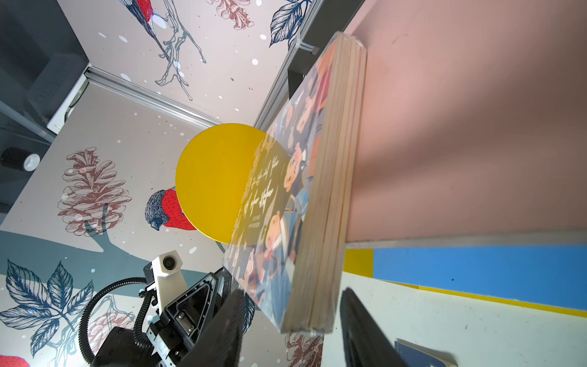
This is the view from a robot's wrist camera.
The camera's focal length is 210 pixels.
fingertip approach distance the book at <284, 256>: 1.9 centimetres
